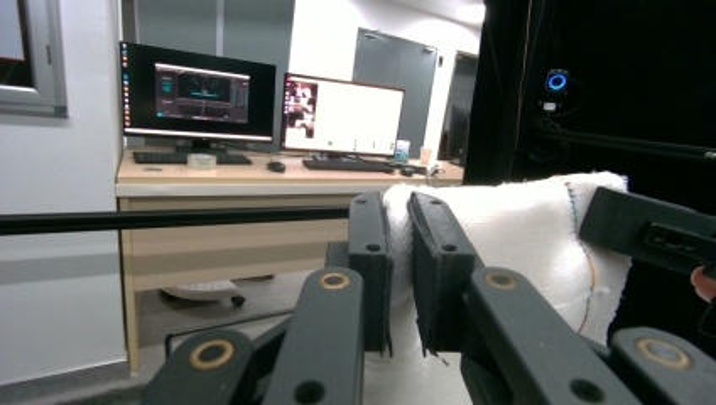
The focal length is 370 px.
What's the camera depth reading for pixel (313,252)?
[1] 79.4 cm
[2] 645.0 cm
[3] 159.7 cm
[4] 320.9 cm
3
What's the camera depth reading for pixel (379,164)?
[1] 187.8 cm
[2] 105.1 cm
1
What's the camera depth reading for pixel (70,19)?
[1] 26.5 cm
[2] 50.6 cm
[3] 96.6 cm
3
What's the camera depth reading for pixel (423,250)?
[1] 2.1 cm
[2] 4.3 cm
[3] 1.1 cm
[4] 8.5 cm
4
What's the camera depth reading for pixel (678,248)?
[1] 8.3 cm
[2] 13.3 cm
2
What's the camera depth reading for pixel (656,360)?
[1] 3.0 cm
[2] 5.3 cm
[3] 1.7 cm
2
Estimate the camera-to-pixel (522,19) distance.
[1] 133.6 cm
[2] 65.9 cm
1
